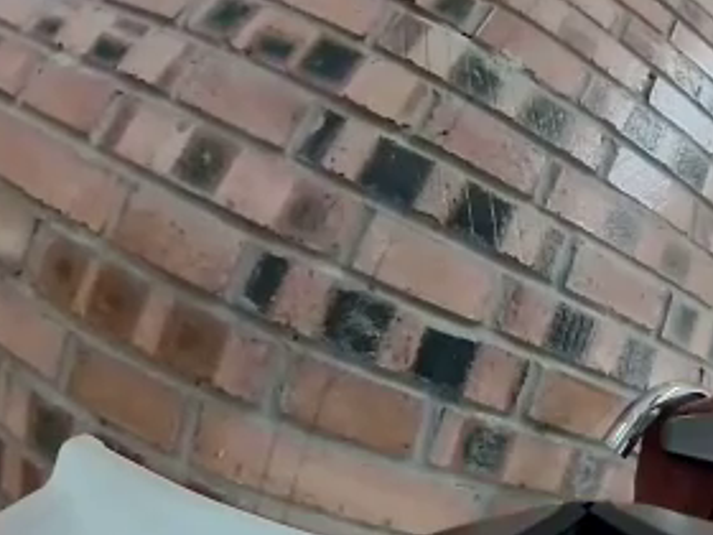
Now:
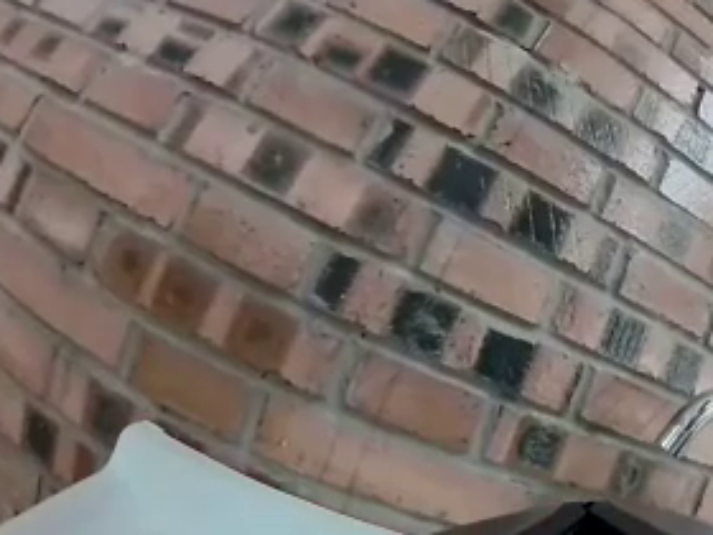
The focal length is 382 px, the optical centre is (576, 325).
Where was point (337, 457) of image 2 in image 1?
[275, 466]
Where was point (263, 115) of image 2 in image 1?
[193, 112]
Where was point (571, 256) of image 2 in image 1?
[513, 249]
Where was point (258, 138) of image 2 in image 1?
[187, 136]
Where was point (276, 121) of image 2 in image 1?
[206, 117]
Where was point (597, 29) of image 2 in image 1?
[542, 14]
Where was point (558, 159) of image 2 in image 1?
[499, 148]
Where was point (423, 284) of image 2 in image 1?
[356, 282]
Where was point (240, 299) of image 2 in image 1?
[170, 304]
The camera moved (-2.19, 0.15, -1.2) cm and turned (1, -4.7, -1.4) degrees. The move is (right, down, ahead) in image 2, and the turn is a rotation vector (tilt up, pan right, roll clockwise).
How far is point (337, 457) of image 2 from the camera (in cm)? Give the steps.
Same point in image 1: (275, 466)
Lens distortion: too large to triangulate
Depth ≈ 26.4 cm
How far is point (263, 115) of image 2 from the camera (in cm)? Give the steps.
Same point in image 1: (193, 112)
Lens distortion: too large to triangulate
Depth ≈ 23.9 cm
